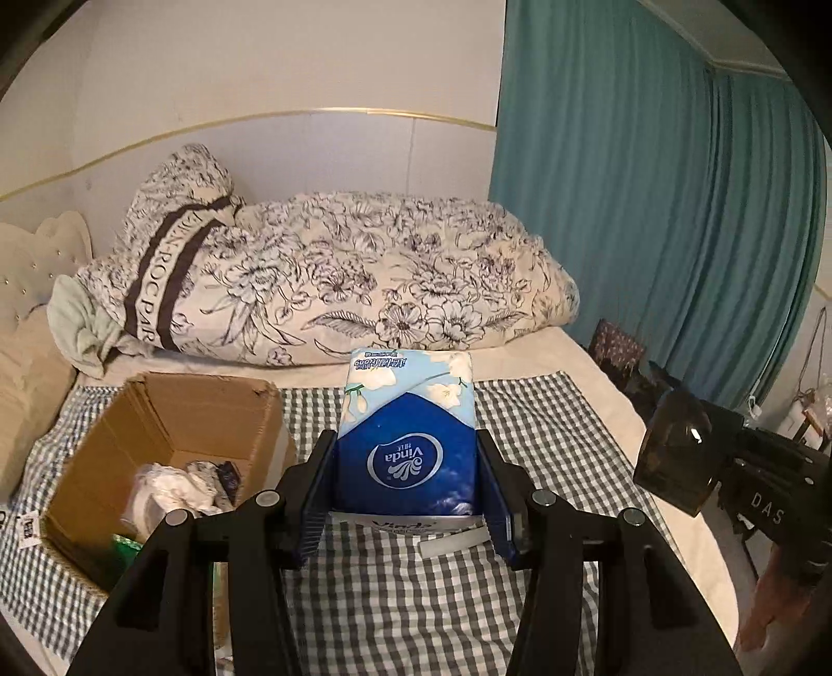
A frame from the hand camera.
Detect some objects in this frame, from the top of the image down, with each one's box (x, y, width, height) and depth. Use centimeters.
1. floral duvet: [77, 145, 502, 221], 49.8 cm
2. dark patterned bag: [588, 318, 57, 73], 164.7 cm
3. white plastic strip: [419, 526, 71, 32], 33.0 cm

